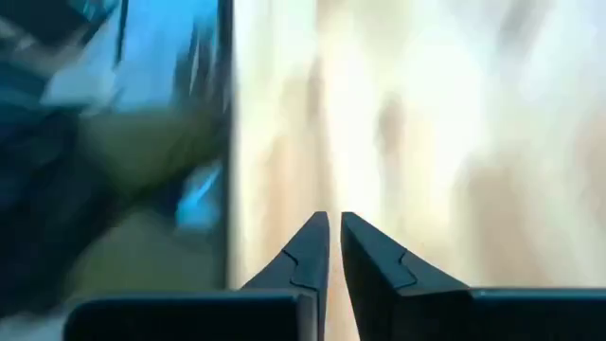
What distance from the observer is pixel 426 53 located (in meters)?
0.224

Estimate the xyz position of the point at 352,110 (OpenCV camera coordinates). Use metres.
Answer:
(0.034, -0.048, 0.241)

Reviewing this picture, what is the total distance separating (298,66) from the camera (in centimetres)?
27.1

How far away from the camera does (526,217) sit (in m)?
0.179

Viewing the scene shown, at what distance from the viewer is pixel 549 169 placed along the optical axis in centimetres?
17.9

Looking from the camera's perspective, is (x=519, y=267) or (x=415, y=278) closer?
(x=415, y=278)

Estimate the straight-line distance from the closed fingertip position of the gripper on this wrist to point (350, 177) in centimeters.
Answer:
12.5

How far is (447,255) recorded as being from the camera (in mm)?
194

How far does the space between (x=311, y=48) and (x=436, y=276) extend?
245mm

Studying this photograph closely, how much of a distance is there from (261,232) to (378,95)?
14.5 centimetres

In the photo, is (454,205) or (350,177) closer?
(454,205)

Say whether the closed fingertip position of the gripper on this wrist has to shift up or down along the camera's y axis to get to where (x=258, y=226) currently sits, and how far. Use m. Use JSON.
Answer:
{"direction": "down", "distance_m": 0.028}

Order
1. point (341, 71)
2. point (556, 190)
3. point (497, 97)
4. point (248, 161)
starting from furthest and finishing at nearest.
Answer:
point (248, 161), point (341, 71), point (497, 97), point (556, 190)

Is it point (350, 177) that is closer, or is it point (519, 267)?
point (519, 267)

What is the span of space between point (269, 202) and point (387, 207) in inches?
3.88

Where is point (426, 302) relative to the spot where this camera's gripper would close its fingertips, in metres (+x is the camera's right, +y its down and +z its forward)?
(0.007, 0.001, -0.063)

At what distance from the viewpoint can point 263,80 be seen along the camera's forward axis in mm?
286

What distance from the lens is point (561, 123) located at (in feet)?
0.591

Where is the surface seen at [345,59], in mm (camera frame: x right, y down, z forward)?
(29, -92, 253)

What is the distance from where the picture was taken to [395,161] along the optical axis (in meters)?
0.219

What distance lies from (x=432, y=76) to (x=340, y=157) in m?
0.088

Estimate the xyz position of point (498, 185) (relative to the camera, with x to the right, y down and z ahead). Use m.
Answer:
(0.117, 0.009, 0.189)

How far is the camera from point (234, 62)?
0.305m

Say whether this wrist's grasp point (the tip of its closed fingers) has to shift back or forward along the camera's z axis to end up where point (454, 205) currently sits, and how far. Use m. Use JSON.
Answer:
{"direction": "forward", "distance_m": 0.088}

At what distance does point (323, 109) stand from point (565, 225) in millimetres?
176

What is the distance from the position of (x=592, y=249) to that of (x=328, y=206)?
0.512 ft

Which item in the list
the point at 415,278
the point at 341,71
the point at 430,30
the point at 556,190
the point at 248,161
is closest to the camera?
the point at 415,278
